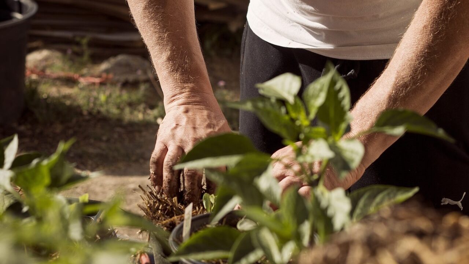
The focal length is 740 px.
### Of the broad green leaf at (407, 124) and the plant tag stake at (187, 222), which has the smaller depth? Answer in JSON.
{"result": "broad green leaf"}

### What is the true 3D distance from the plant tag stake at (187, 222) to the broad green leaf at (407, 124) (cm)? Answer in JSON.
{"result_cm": 37.1}

